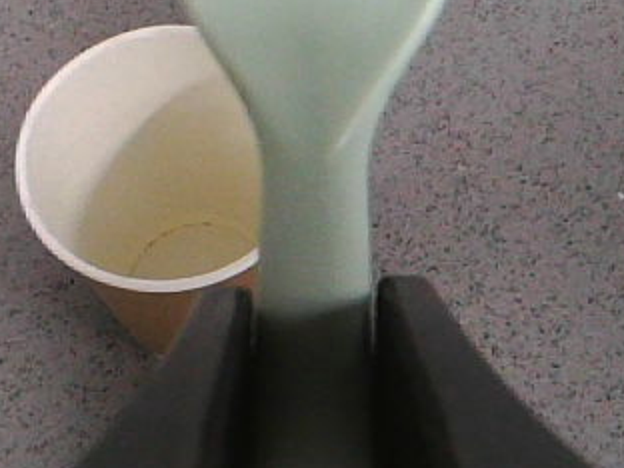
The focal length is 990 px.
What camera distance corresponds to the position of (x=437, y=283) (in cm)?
40.5

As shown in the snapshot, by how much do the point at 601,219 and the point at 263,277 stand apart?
329mm

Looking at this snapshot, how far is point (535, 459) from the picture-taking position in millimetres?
83

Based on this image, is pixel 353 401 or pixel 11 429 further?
pixel 11 429

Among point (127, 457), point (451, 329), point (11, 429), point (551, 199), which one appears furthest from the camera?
point (551, 199)

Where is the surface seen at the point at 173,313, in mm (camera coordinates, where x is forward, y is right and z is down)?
(295, -40, 23)

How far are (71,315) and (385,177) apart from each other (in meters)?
0.14

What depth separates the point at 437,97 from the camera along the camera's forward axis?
0.44m

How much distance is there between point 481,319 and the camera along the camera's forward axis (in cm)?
40.0

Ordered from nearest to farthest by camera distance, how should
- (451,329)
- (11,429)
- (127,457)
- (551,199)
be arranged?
(127,457)
(451,329)
(11,429)
(551,199)

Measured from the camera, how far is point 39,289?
1.311 feet

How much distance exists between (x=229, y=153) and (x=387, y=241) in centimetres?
8.6

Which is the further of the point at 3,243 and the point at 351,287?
the point at 3,243

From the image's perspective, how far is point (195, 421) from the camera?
88 millimetres

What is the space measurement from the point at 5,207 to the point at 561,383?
0.767 feet

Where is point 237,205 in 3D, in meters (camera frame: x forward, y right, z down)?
(0.392, -0.029, -0.011)

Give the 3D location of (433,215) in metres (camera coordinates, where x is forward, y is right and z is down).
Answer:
(0.417, 0.051, -0.008)

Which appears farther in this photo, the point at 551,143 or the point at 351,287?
the point at 551,143

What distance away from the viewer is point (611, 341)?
39.7cm

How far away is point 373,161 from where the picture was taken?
426mm

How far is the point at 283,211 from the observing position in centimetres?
11.4

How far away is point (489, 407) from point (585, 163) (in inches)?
14.02

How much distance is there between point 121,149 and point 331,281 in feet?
0.80
